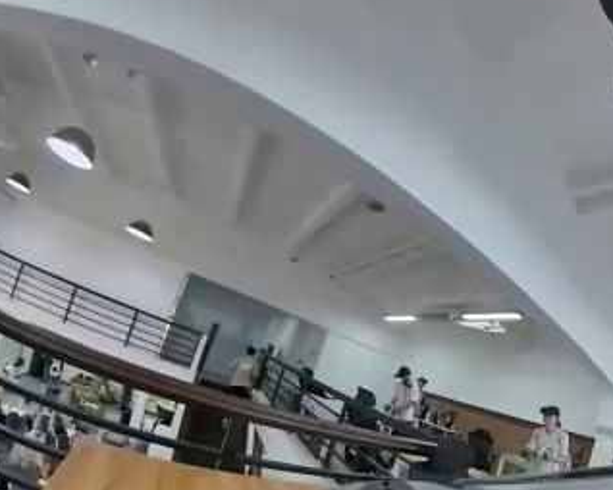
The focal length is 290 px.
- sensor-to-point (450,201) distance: 1.5 metres
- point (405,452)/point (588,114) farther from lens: Point (588,114)
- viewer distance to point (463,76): 1.8 metres
